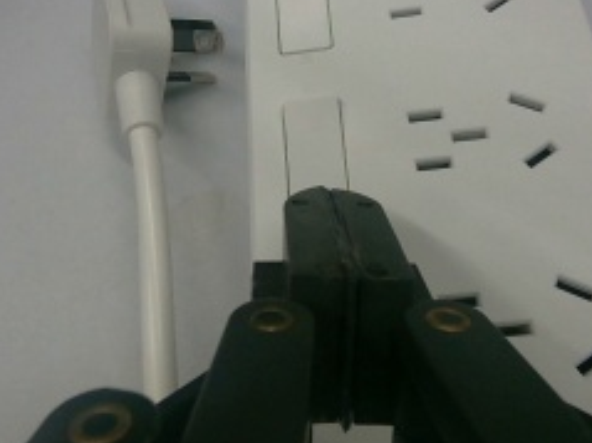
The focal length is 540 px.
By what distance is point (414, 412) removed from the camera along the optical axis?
2.80 inches

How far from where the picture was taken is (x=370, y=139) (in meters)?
0.126

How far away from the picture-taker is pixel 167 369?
115mm

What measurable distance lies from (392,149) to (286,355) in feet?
0.233

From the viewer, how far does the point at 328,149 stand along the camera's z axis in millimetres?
125

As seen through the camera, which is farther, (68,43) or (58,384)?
(68,43)

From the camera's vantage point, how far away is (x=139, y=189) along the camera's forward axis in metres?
0.128

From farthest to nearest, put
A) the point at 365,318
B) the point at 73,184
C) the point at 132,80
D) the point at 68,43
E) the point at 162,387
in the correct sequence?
the point at 68,43 > the point at 73,184 > the point at 132,80 > the point at 162,387 > the point at 365,318

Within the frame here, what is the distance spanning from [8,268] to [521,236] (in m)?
0.136

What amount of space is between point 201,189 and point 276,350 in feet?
0.310

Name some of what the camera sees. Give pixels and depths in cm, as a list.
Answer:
- plug [127,11]: 13.4 cm
- rocker switch [315,142]: 12.6 cm
- power strip [452,55]: 13.1 cm

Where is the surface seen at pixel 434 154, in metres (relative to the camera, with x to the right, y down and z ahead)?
(0.031, -0.015, 0.122)

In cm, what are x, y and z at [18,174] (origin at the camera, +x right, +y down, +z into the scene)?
(-8.6, -1.5, 16.4)

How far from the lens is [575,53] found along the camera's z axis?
5.00 inches

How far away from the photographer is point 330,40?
13.6cm

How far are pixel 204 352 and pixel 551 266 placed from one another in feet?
0.274

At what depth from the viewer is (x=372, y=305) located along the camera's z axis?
0.075m

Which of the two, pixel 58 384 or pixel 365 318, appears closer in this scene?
pixel 365 318
